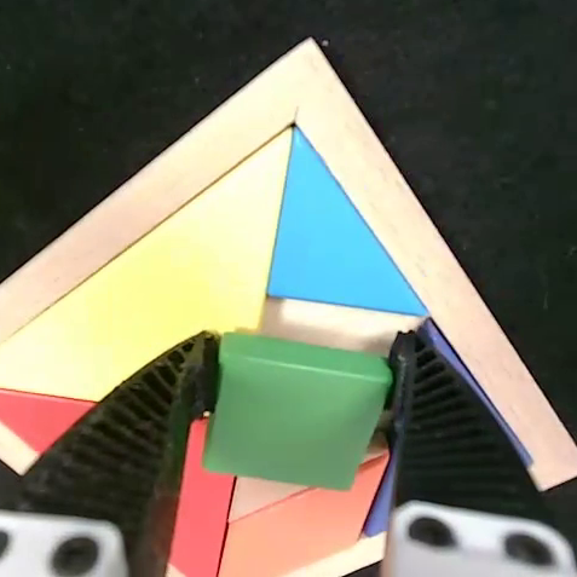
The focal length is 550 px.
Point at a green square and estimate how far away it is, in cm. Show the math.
Pixel: (295, 415)
Opposite edges: (216, 400), (376, 426)
Span in the image = √((376 − 216)² + (426 − 400)²) = 162 px
Actual span ≈ 3.7 cm
Distance from the camera = focal length × actual span ÷ span in the image = 550 × 3.7 ÷ 162 = 12.6 cm
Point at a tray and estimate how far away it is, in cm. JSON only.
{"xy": [365, 130], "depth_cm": 11.0}
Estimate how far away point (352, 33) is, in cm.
10.5
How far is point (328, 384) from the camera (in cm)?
12.0
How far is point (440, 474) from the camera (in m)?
0.09
